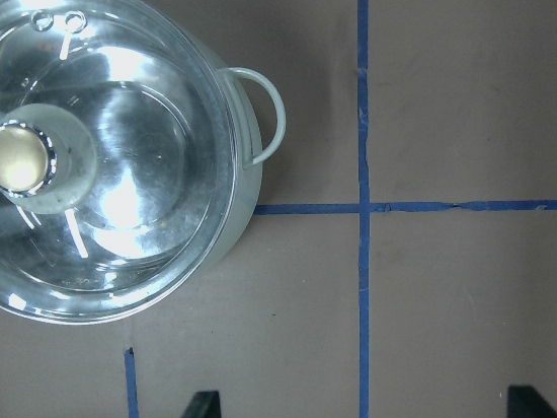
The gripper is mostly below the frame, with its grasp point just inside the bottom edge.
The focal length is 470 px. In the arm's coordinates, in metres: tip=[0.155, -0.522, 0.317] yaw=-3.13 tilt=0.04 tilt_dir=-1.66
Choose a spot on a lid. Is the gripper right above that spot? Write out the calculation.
Lid: pixel (117, 149)
Going straight down, the gripper lands at: (337, 262)
Gap right in the image ≈ -0.186 m
Gap up in the image ≈ 0.111 m
Image right, in the arm's axes = (cos(yaw), sin(yaw)) = (cos(-3.13), sin(-3.13)) = (-1.000, -0.012)
Image up, in the arm's axes = (-sin(yaw), cos(yaw)) = (0.012, -1.000)
Move = gap right × image right + gap up × image up = -0.186 × (-1.000, -0.012) + 0.111 × (0.012, -1.000) = (0.187, -0.109) m
Target = tip + move = (0.155, -0.522) + (0.187, -0.109) = (0.342, -0.631) m
Distance to move = √(0.187² + (-0.109)²) = 0.216 m
Lined up (within 0.02 m)? 0.216 ≥ 0.02, so no
